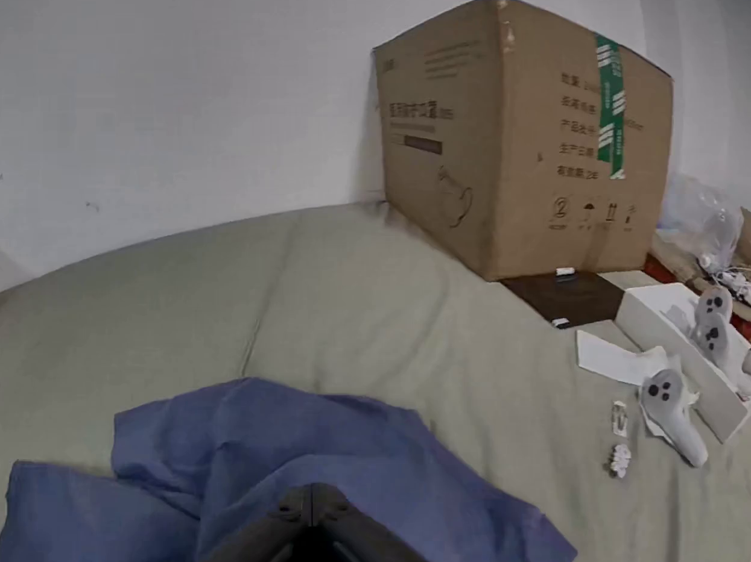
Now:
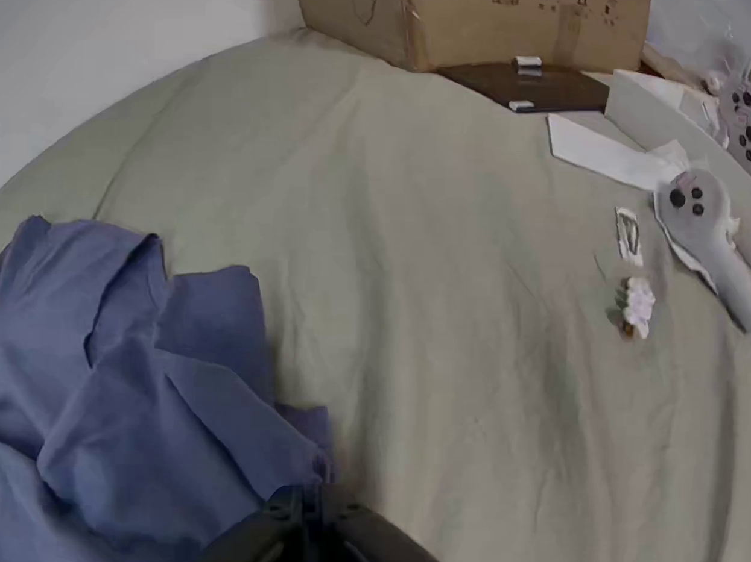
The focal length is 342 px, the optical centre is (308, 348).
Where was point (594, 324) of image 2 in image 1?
[595, 470]
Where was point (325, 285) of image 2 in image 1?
[457, 447]
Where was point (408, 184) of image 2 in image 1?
[495, 386]
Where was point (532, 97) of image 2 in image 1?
[567, 313]
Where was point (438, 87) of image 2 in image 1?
[505, 302]
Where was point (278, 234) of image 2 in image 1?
[423, 410]
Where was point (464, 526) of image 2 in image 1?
out of view
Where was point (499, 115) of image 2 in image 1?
[546, 331]
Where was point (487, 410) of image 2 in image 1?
[544, 514]
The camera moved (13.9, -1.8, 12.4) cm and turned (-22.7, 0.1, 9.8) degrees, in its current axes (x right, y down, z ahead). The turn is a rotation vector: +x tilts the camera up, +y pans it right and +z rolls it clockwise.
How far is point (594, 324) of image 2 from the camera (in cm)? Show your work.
Same point in image 1: (595, 470)
Lens distortion: too large to triangulate
Depth ≈ 14.2 cm
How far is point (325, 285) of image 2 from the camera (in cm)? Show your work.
Same point in image 1: (457, 447)
Lens distortion: too large to triangulate
Depth ≈ 19.0 cm
